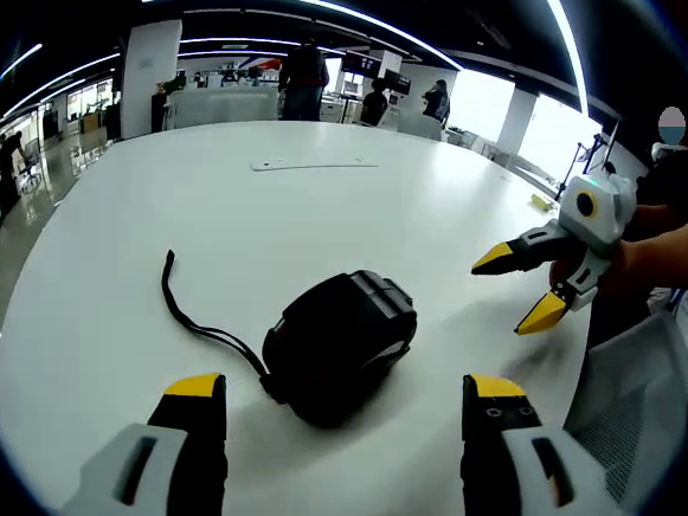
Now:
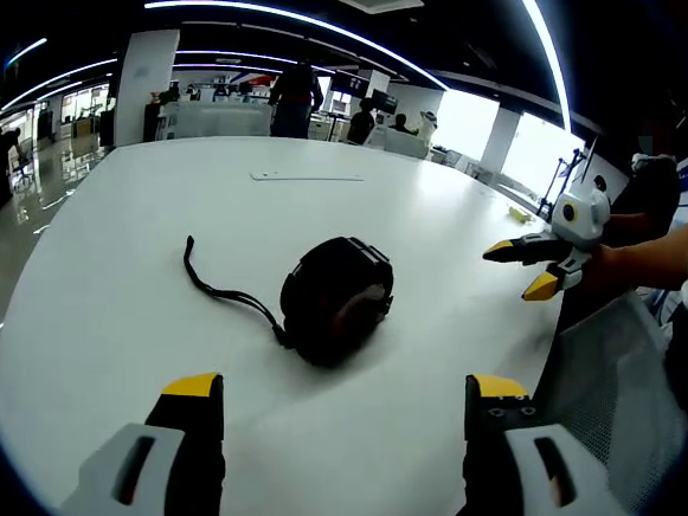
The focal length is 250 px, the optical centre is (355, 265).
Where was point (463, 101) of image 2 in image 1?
[478, 81]
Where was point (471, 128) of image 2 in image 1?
[487, 109]
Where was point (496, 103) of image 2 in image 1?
[512, 84]
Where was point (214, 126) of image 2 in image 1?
[221, 112]
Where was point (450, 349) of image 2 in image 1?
hidden
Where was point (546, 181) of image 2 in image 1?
[564, 166]
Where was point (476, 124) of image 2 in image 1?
[492, 105]
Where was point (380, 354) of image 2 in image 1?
[393, 404]
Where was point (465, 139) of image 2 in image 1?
[481, 120]
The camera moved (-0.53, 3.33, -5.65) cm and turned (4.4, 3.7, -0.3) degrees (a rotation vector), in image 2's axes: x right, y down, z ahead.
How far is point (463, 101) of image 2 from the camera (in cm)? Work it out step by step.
Match in image 1: (478, 81)
Lens distortion: too large to triangulate
Depth: about 490.2 cm
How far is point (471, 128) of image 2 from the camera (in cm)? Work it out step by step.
Match in image 1: (487, 109)
Lens distortion: too large to triangulate
Depth: about 499.0 cm
